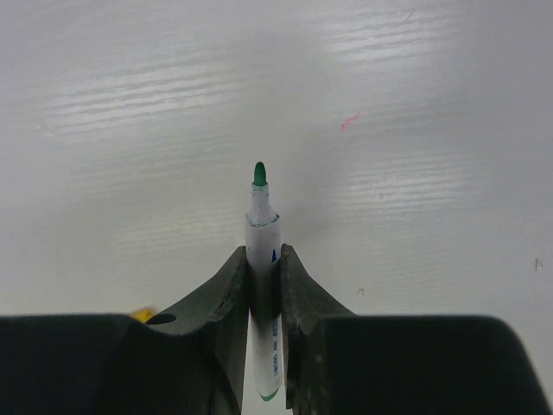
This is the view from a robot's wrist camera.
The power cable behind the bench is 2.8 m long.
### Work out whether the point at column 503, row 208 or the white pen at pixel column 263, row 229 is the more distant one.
point at column 503, row 208

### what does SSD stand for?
solid-state drive

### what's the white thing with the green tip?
a marker

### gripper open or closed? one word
closed

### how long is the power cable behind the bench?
The power cable is 2.8 m long.

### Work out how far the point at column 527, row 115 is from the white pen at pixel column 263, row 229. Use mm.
134

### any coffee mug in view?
no, no mug

